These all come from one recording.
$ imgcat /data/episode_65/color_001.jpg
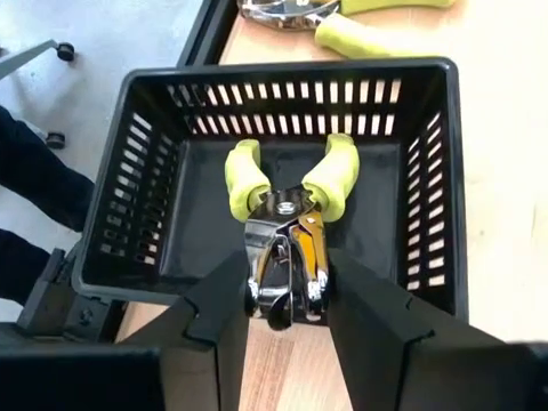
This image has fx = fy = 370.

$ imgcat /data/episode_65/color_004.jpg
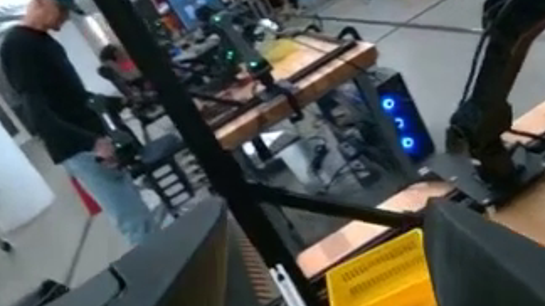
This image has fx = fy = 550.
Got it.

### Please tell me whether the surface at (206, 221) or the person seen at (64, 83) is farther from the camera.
The person seen at (64, 83).

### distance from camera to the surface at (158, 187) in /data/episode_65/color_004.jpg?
~2.283 metres.

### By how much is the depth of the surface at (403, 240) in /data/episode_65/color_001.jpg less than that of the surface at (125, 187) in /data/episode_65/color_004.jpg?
2.118 metres.

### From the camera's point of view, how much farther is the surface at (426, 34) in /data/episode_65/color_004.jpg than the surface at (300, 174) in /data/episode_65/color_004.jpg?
~1.627 metres.

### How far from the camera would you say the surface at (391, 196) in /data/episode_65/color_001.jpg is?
~0.194 metres.

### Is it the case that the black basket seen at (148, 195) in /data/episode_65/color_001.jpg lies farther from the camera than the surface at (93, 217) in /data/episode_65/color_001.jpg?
Yes.

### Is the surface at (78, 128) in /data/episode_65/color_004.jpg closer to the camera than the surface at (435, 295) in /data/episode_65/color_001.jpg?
No.

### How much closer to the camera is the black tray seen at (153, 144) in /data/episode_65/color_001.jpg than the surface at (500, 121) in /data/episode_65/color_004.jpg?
0.580 metres.

